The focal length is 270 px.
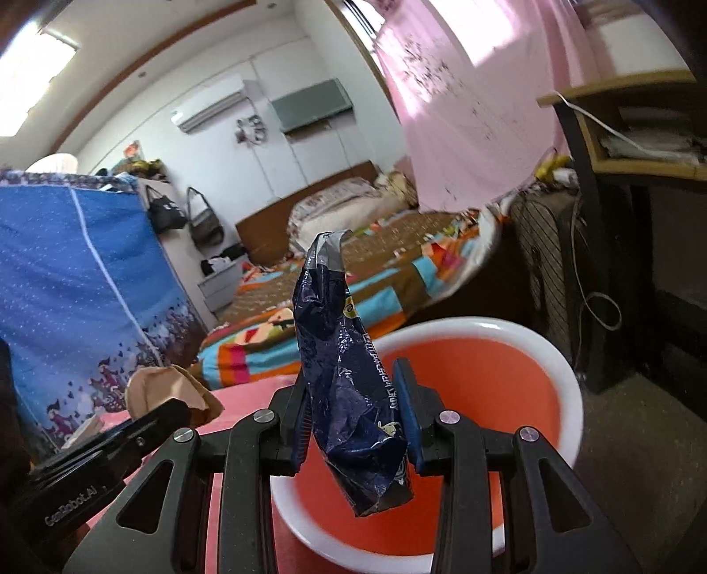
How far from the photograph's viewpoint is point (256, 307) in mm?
1246

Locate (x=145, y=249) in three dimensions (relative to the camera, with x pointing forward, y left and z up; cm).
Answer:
(141.2, 135.9, 30.0)

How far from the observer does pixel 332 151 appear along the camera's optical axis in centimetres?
238.0

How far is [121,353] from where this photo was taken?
0.887 meters

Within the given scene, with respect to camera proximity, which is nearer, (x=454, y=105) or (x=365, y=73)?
(x=454, y=105)

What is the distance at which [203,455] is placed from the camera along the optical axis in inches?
2.45

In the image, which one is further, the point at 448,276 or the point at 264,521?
the point at 448,276

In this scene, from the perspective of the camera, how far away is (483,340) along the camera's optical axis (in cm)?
26.9

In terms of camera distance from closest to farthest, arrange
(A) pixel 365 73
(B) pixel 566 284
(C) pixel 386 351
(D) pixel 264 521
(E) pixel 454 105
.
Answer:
(D) pixel 264 521 → (C) pixel 386 351 → (B) pixel 566 284 → (E) pixel 454 105 → (A) pixel 365 73

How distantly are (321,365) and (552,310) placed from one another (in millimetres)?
694

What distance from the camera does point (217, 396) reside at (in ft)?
1.087

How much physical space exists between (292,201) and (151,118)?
6.798 feet

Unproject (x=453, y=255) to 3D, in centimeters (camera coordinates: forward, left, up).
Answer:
(63.1, -25.2, 9.7)

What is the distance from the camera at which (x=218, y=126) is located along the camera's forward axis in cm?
212.6

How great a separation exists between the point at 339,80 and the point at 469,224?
7.584 ft

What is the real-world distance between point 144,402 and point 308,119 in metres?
2.703

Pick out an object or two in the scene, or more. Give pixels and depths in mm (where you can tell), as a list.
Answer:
- blue wrapper (349, 389): 95 mm
- orange bucket (486, 375): 274 mm
- bed (376, 256)

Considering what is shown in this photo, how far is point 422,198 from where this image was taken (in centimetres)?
161.8
